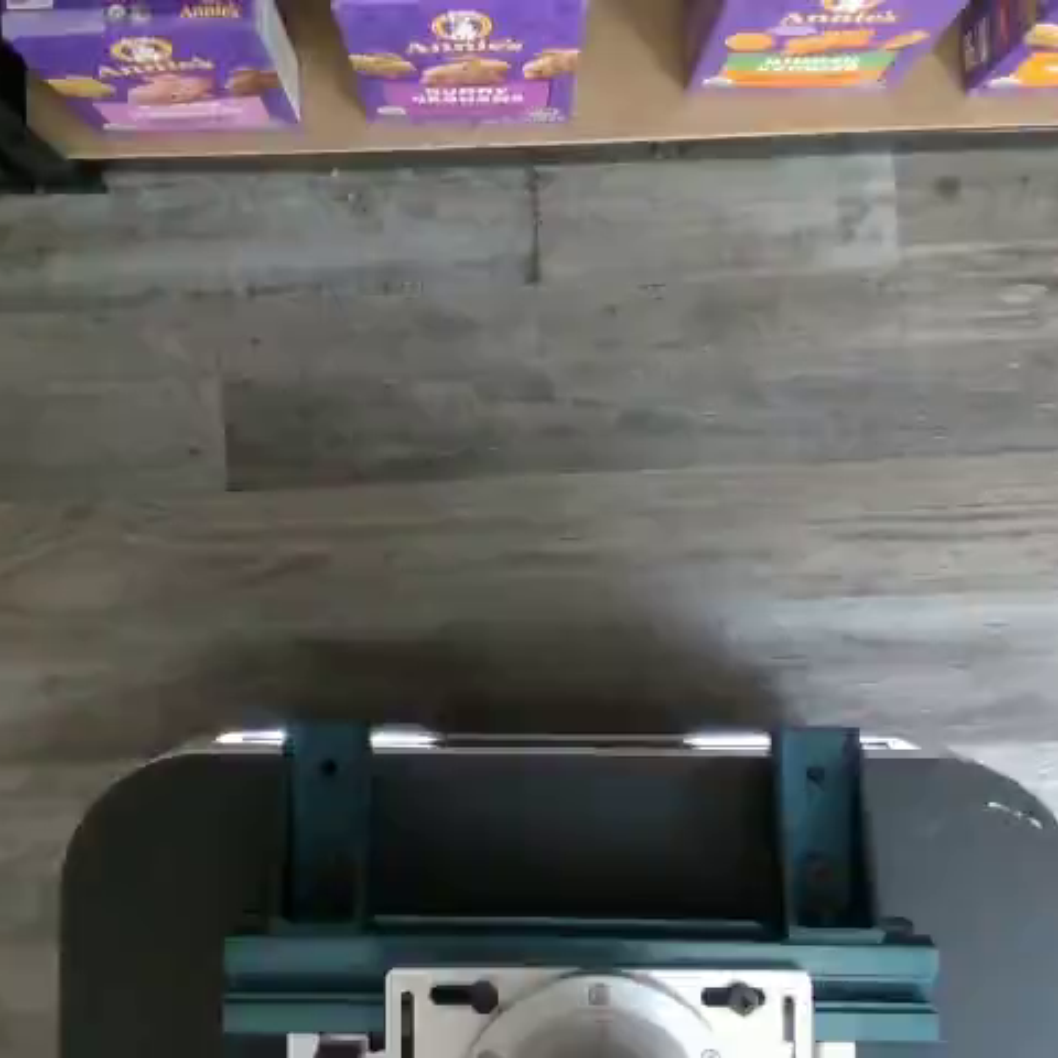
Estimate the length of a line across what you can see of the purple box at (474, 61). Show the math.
Actual span: about 13.7 cm
Endpoints: (351, 61), (578, 61)
Span in the image = 578 - 351 = 227 px
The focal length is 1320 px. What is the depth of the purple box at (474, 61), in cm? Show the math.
Depth = focal length * actual span / span in the image = 1320 * 13.7 / 227 = 79.7 cm
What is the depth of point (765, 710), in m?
0.979
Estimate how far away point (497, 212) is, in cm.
99.1
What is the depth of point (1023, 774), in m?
0.973
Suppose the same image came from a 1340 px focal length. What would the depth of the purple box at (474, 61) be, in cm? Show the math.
Depth = focal length * actual span / span in the image = 1340 * 13.7 / 227 = 80.9 cm
